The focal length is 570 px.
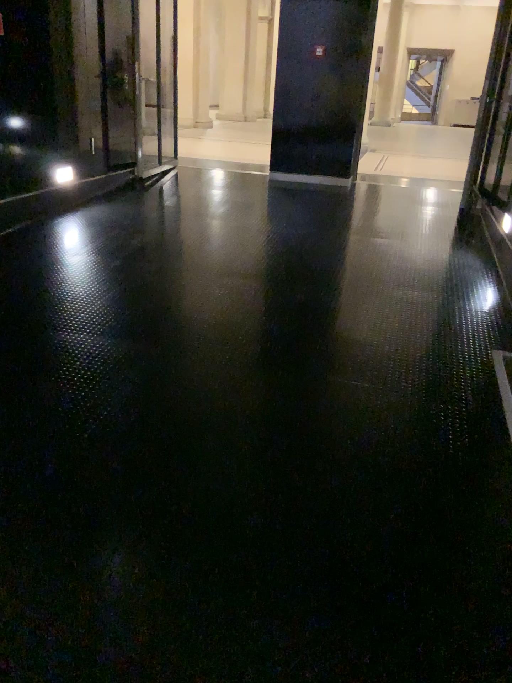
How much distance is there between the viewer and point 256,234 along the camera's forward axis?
4.99 metres

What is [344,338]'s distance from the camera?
328 centimetres

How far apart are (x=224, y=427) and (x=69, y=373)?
2.90 ft

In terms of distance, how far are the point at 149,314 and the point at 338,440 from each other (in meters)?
1.55

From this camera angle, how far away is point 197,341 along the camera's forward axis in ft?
10.4

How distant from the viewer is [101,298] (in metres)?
3.68

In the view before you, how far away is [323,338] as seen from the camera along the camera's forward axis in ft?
10.7

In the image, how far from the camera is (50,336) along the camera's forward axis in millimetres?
3152

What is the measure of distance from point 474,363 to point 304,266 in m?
1.61

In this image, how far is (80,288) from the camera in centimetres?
383

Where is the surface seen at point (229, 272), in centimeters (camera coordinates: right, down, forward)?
(-19, -45, 417)

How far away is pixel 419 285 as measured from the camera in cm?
403

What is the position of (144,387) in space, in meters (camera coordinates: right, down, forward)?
(-0.53, 0.25, 2.72)

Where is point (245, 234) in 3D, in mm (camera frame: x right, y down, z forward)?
(-85, -873, 4996)

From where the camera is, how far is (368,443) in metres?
2.42
